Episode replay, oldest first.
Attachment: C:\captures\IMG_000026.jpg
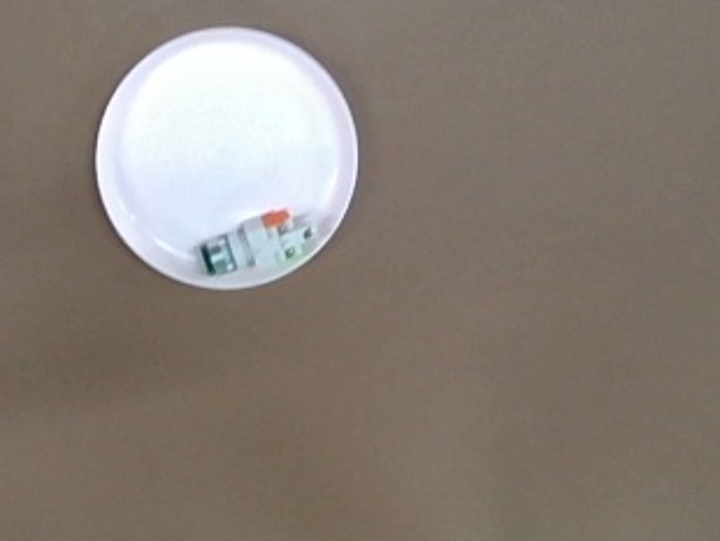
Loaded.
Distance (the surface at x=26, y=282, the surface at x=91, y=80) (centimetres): 15.6
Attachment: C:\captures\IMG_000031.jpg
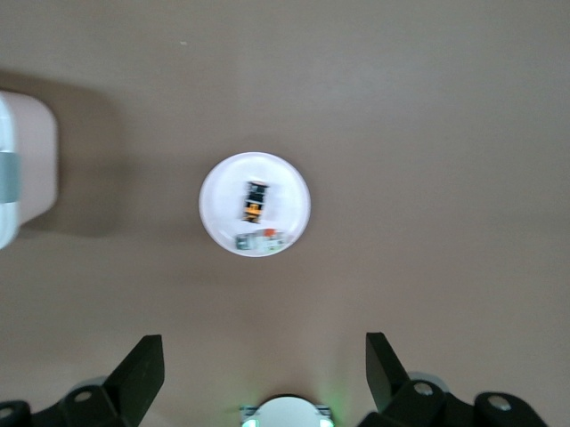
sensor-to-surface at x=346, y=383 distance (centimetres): 70.7
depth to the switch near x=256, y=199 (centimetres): 59.0
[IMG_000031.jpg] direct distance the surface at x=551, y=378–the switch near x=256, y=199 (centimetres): 71.0
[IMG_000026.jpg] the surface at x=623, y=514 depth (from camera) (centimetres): 77.7
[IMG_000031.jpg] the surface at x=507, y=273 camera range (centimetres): 64.1
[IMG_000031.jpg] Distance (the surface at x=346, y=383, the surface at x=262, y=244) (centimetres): 36.1
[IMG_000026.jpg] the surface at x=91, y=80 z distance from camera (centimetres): 60.8
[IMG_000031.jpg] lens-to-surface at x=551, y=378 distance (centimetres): 70.6
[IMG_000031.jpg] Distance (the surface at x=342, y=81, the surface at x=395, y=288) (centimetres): 38.5
